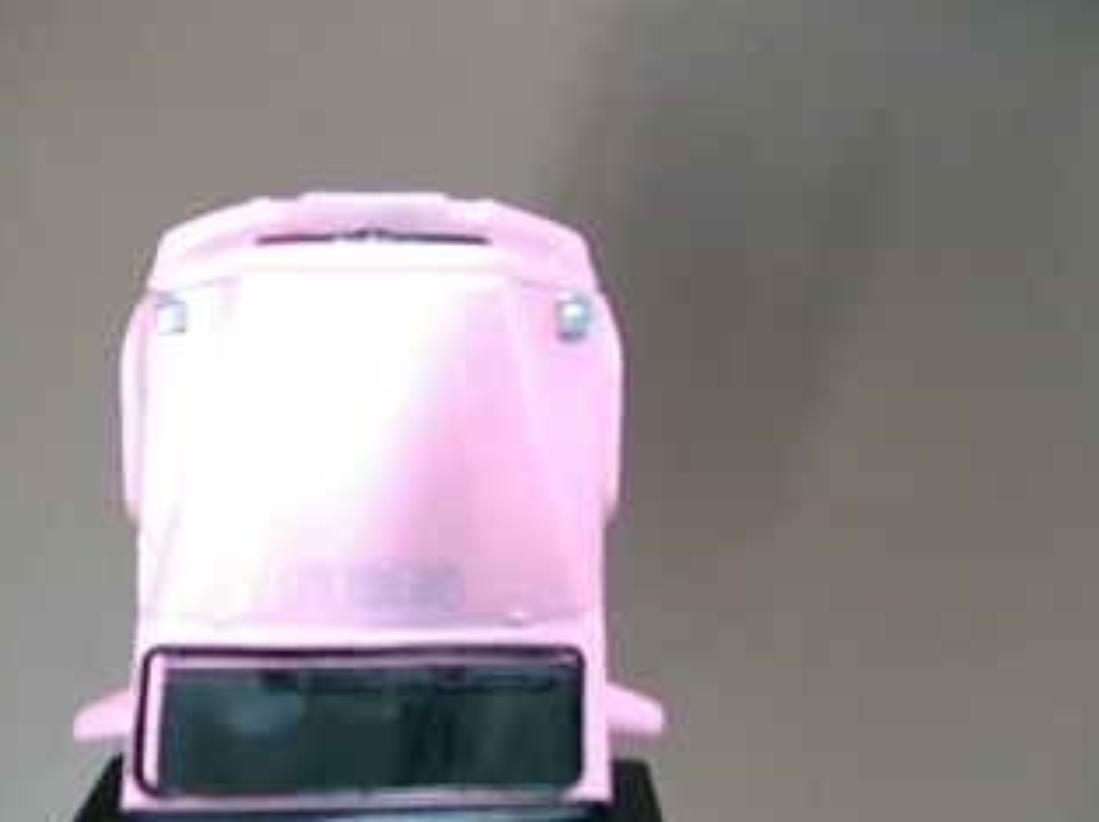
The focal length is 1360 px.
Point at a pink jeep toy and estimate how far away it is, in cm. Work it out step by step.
Location: (369, 376)
Endpoints: (369, 197), (369, 806)
Apparent span = 806 − 197 = 609 px
Actual span ≈ 6.0 cm
Distance from the camera = focal length × actual span ÷ apparent span = 1360 × 6.0 ÷ 609 = 13.4 cm
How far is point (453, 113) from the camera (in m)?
0.386
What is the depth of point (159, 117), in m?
0.387
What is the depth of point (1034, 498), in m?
0.377
